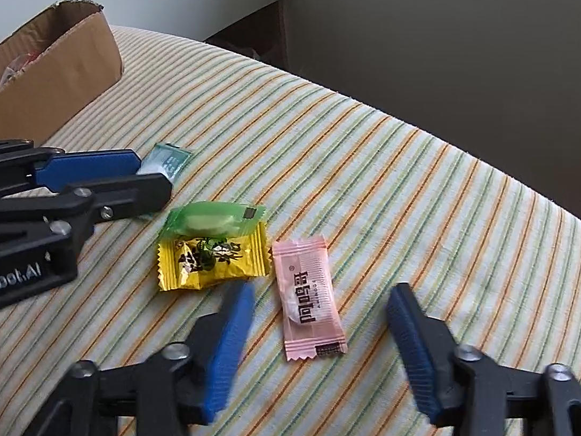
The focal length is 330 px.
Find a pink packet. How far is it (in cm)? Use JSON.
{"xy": [310, 296], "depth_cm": 12.0}
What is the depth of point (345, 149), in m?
0.17
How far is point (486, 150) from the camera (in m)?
0.56
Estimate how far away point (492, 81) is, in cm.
46.1
